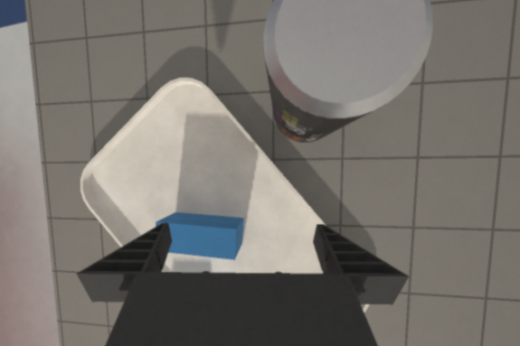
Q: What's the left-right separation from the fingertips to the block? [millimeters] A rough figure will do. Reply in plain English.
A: Probably 29 millimeters to the left.
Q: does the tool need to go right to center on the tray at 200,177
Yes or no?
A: No
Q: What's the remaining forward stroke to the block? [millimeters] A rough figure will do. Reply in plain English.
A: Estimated 16 millimeters.
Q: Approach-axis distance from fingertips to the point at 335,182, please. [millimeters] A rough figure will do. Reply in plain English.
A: About 56 millimeters along the axis.
